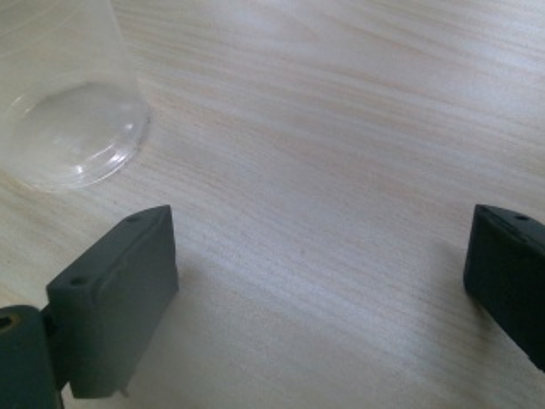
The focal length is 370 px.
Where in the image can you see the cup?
(38, 94)

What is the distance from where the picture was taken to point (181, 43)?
0.536 feet

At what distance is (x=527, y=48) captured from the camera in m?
0.15

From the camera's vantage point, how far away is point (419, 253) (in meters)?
0.11

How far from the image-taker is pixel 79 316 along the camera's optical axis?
0.06 m

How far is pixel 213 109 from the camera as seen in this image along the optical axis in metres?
0.14

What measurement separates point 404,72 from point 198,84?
0.08m

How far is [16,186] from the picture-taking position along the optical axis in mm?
136

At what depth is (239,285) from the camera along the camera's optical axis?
113 mm

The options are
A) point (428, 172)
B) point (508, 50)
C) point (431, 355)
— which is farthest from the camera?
point (508, 50)

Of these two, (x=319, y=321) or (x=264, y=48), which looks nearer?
(x=319, y=321)

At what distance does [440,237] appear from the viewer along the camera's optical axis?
0.378ft

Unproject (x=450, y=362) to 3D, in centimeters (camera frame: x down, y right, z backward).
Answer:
(4.3, 4.9, -9.9)

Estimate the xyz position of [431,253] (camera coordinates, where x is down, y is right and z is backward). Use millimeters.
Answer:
(15, 50, -113)

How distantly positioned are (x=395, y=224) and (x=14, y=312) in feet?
0.33

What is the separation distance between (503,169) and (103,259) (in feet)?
0.41

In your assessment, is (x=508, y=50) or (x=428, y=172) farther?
(x=508, y=50)

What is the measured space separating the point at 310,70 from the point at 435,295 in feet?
0.32
